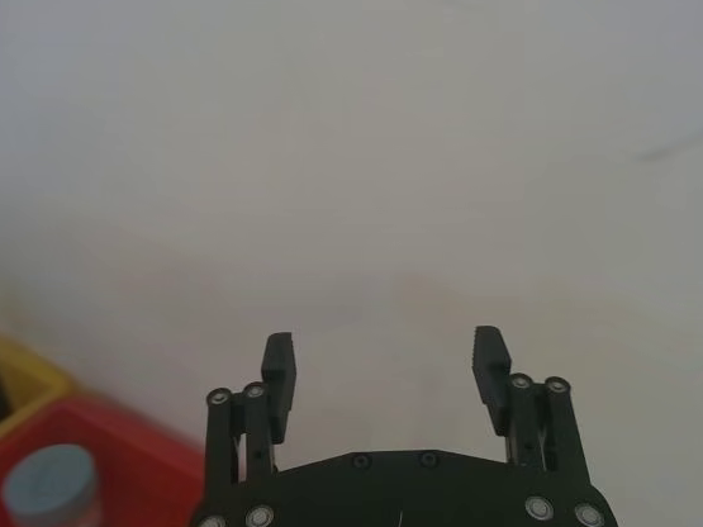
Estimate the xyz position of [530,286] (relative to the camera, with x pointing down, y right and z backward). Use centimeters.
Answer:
(1.0, 7.7, -21.2)

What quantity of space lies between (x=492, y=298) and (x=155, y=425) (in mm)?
307

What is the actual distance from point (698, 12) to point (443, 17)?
0.269 ft

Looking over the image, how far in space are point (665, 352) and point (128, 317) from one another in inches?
12.98

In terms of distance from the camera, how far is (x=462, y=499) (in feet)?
0.330

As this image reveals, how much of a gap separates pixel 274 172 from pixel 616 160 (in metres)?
0.153

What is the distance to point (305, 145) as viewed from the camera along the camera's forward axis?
9.22 inches

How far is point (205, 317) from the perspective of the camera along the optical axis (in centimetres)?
32.2

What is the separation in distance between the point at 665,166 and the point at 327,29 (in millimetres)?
143

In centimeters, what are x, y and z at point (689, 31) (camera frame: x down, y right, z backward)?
(-7.4, 10.7, -15.2)

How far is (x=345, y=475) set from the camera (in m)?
0.110

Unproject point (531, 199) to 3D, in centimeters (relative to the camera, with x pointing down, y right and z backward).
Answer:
(-2.6, 7.2, -19.6)

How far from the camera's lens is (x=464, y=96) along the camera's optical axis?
191 millimetres

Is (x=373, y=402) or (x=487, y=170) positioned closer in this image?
(x=487, y=170)

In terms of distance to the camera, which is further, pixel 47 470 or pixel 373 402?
pixel 47 470

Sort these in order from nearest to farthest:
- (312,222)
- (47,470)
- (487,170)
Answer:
(487,170)
(312,222)
(47,470)

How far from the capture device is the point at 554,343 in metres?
0.220

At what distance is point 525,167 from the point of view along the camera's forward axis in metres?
0.192

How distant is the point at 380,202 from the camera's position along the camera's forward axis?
8.82 inches

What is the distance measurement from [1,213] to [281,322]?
0.243 m

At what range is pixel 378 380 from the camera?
0.900 feet

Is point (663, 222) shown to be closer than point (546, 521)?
No

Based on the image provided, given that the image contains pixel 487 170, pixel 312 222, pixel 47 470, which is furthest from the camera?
pixel 47 470
